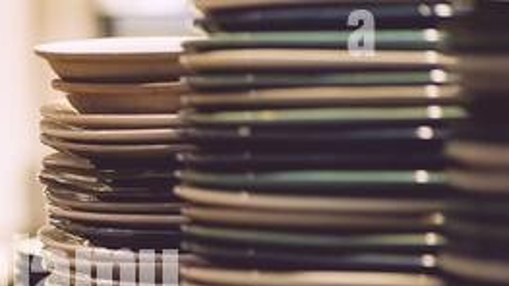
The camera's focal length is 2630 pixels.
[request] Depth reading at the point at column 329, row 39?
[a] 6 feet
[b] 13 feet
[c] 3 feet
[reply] [a]
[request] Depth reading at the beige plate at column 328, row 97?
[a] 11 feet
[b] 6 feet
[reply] [b]
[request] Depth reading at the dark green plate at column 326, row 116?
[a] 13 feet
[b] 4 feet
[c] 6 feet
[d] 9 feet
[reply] [c]
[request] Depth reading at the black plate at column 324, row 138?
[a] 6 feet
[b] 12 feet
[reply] [a]
